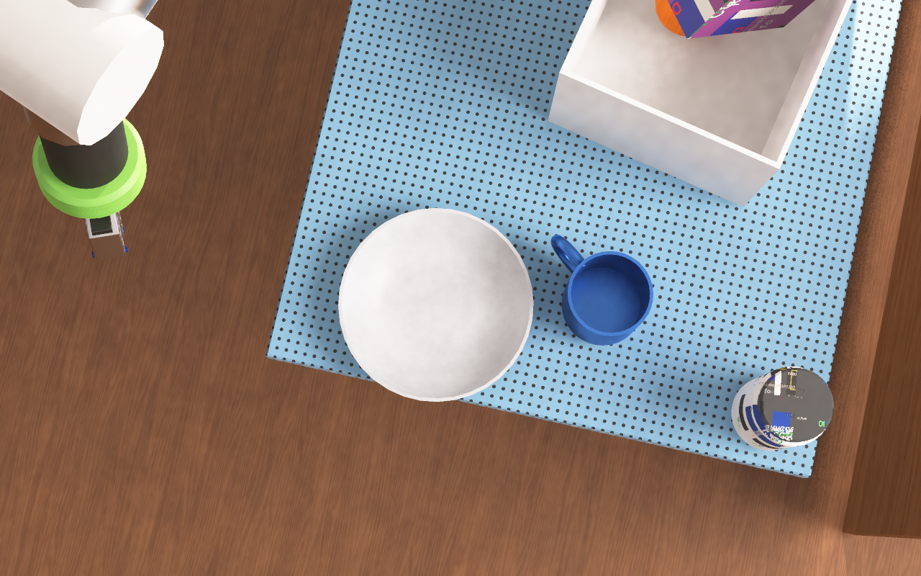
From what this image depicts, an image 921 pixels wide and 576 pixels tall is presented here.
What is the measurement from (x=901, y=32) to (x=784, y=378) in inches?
46.31

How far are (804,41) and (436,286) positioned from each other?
1.375 feet

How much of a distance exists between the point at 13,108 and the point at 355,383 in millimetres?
642

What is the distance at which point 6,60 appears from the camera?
90.8 cm

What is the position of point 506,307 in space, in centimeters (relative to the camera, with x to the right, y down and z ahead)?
(4.2, 1.8, 149.0)

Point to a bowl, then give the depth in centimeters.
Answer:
(435, 304), 149.9 centimeters

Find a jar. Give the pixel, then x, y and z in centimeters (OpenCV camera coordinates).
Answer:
(783, 409), at (27.0, 10.2, 135.8)

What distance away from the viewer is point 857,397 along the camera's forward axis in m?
2.31

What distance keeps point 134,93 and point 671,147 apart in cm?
60.0

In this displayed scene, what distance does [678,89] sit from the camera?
152.9 centimetres

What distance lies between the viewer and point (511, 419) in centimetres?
230.1

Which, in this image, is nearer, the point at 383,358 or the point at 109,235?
the point at 109,235

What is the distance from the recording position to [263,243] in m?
2.33

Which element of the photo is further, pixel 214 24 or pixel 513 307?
pixel 214 24

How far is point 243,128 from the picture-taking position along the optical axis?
2.36 metres

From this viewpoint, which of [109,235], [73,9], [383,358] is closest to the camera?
[73,9]

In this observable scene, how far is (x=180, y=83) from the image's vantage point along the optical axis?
236.6 centimetres

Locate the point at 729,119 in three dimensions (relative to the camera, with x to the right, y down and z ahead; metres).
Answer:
(0.253, -0.158, 1.525)

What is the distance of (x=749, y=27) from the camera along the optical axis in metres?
1.46
